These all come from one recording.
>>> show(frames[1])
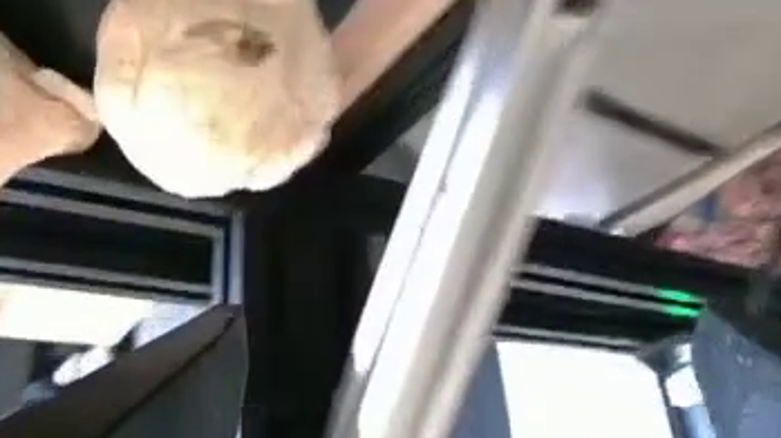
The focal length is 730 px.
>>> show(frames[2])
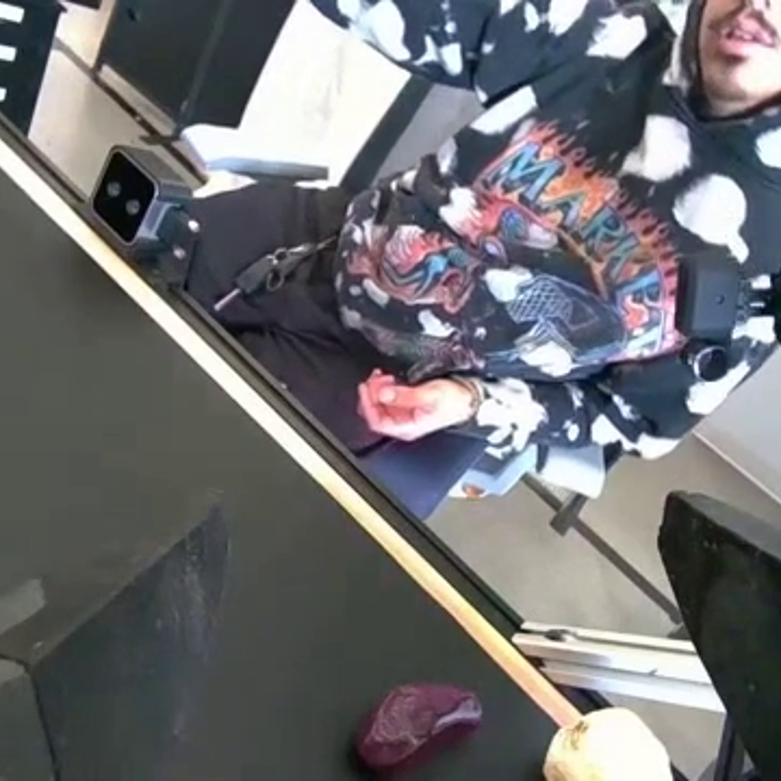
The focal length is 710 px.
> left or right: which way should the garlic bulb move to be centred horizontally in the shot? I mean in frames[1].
Right
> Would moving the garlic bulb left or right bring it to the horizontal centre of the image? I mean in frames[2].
Left
